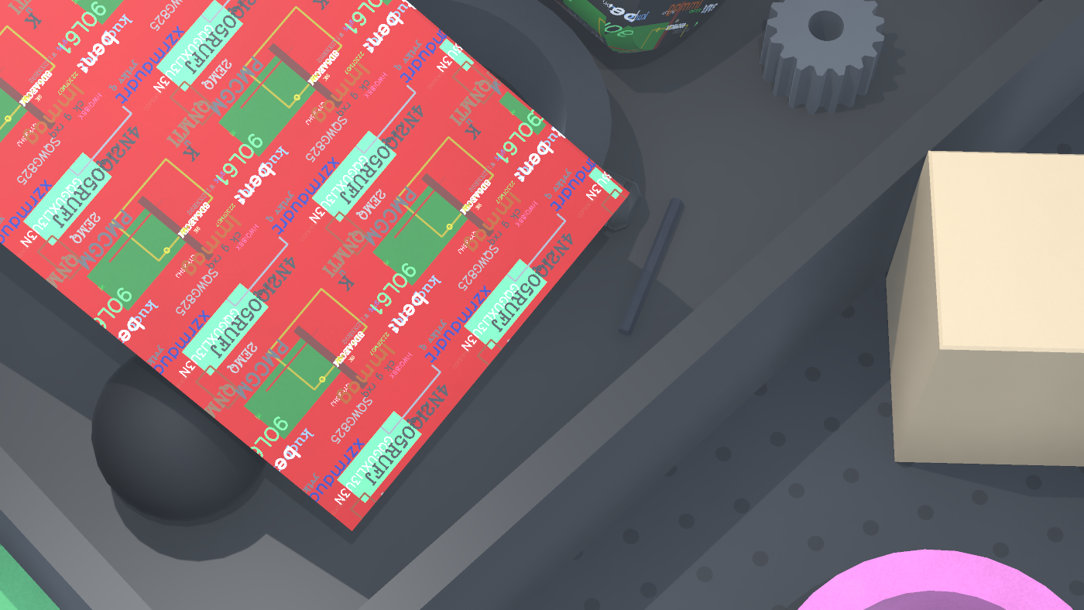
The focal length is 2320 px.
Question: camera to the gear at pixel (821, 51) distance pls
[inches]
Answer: About 29 inches from the camera.

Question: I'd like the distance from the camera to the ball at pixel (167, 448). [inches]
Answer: 26 inches.

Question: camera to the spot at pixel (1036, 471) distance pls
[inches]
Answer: Maybe 28 inches.

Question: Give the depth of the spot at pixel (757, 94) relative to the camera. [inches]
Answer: Around 30 inches.

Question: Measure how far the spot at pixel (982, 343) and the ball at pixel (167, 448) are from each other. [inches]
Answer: Roughly 9 inches.

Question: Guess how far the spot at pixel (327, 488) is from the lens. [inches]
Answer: Roughly 25 inches.

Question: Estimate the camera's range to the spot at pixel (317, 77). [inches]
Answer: It's about 25 inches away.

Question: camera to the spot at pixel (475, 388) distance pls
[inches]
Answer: Looks like 28 inches.

